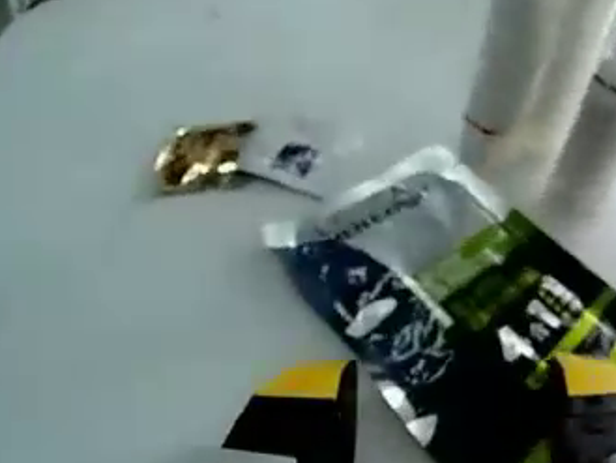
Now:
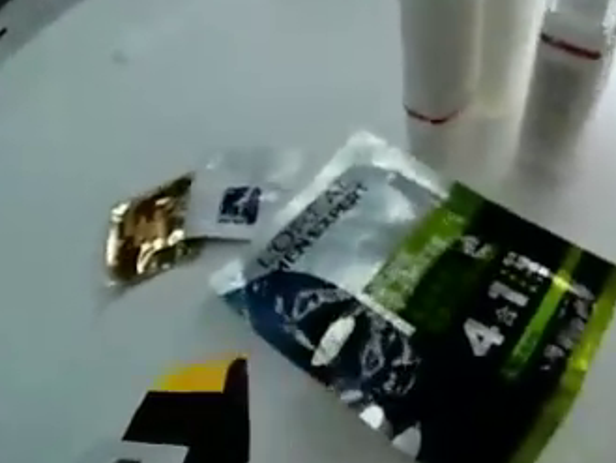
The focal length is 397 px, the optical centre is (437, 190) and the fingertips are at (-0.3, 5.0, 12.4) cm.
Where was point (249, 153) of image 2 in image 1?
[315, 123]
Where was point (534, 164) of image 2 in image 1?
[569, 193]
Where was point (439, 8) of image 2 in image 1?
[516, 37]
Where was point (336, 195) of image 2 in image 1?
[401, 192]
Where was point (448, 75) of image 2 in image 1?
[510, 95]
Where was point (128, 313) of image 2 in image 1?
[164, 221]
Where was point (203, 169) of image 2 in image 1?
[268, 123]
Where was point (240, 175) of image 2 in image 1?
[304, 137]
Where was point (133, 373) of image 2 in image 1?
[160, 282]
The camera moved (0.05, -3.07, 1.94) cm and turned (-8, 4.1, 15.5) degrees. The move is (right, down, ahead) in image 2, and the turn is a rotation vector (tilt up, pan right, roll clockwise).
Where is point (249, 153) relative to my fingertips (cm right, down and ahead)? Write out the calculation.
Match in image 1: (315, 123)
Lens distortion: significant, but it mostly cancels in the depth
Without the rotation = (315, 123) rotated by (8, -4.1, -15.5) degrees = (257, 104)
Parallax in y = 104 - 153 = -49 px
Pixels from centre = 104 - 190 = -86 px
Depth = (focal length · move down - pixels from centre · move ahead) / parallax = (397 · (-3.07) - (-86) · 1.94) / (-49) = (-1218.79 - (-166.84)) / (-49) = -1051.95 / (-49) = 21.5 cm
Right of the camera ≈ -11.2 cm
Down from the camera ≈ -2.2 cm
Offset = (right, down, depth) - fingertips = (-11.2, -2.2, 21.5) - (-0.3, 5.0, 12.4) = (-10.9, -7.2, 9.1) cm
Between the fingers? no
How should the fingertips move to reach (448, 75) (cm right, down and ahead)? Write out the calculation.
Match in image 1: (510, 95)
Lens distortion: small
Without the rotation = (510, 95) rotated by (8, -4.1, -15.5) degrees = (447, 23)
Parallax in y = 23 - 75 = -52 px
Pixels from centre = 23 - 190 = -167 px
Depth = (focal length · move down - pixels from centre · move ahead) / parallax = (397 · (-3.07) - (-167) · 1.94) / (-52) = (-1218.79 - (-323.98)) / (-52) = -894.81 / (-52) = 17.2 cm
Right of the camera = (x - centre x) · depth / focal length = (448 - 437) · 17.2 / 397 = 0.5 cm
Down from the camera = (y - centre y) · depth / focal length = (75 - 190) · 17.2 / 397 = -5.0 cm
Offset = (right, down, depth) - fingertips = (0.5, -5.0, 17.2) - (-0.3, 5.0, 12.4) = (0.8, -10.0, 4.8) cm
Between the fingers? no
